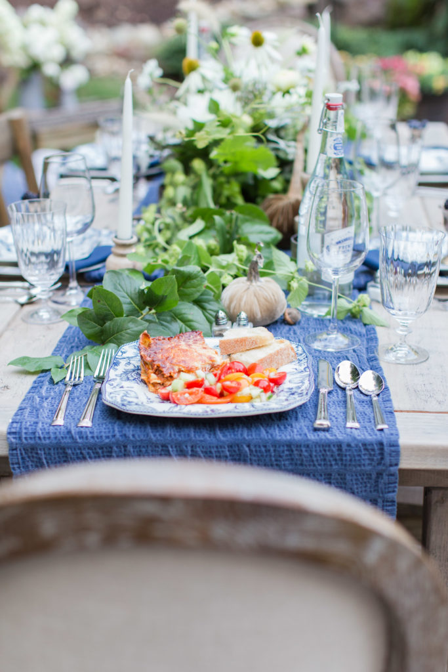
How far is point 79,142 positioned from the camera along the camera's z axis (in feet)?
13.1

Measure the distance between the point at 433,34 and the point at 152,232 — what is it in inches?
289

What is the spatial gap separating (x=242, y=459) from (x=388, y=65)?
17.7 ft

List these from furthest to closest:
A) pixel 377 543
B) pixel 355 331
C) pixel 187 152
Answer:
pixel 187 152, pixel 355 331, pixel 377 543

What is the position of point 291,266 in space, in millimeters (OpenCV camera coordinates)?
(114, -118, 1084)

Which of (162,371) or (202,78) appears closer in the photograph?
(162,371)

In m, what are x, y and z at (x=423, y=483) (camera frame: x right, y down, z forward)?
(0.24, 0.17, 0.76)

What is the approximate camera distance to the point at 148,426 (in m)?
0.74

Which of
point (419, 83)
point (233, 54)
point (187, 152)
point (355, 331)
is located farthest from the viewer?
point (419, 83)

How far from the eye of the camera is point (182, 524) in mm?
294

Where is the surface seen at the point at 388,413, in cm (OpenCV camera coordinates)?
(20, 9, 76)

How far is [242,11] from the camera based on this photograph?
26.3ft

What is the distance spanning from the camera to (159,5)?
8531 millimetres

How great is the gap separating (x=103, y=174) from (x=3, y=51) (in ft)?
6.87

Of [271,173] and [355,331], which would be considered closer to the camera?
[355,331]

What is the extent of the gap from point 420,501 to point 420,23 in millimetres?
7981

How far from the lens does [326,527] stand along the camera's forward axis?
30 cm

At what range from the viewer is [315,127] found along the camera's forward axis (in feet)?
4.06

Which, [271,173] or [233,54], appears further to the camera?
[233,54]

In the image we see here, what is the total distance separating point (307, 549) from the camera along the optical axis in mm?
299

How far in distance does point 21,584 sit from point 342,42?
315 inches

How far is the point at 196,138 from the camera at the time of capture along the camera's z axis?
1409 millimetres

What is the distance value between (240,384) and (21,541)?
18.5 inches
